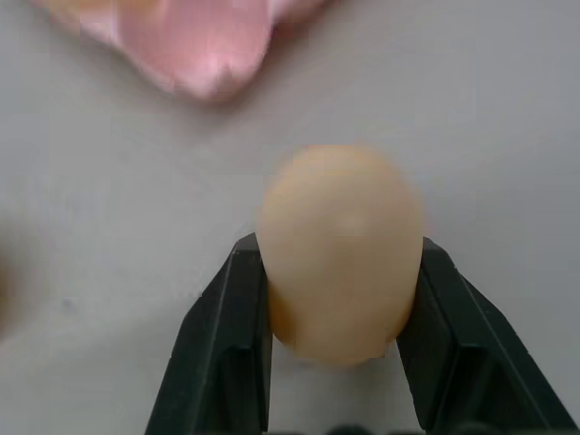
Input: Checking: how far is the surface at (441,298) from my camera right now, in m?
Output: 0.067 meters.
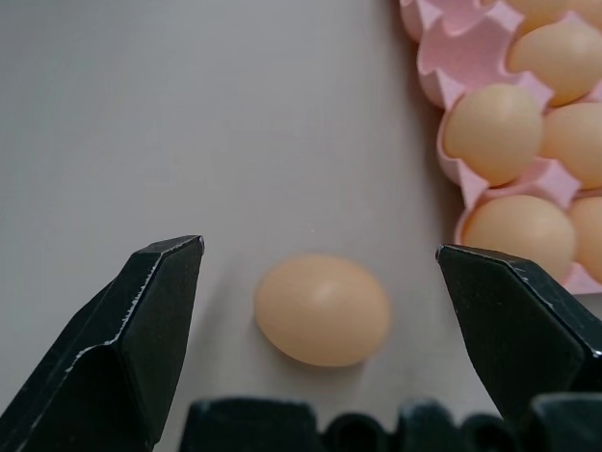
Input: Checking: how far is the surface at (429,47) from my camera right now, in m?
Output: 0.182 meters.
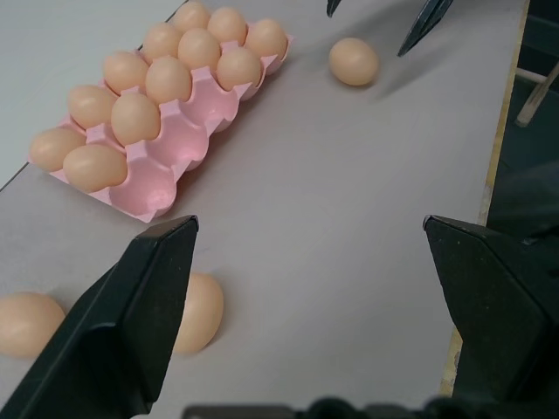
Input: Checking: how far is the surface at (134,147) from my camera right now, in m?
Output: 0.261 meters.
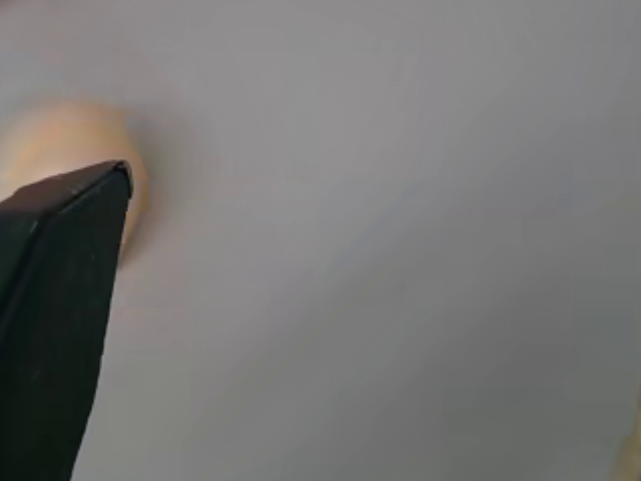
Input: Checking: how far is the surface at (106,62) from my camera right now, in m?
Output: 0.225 meters.
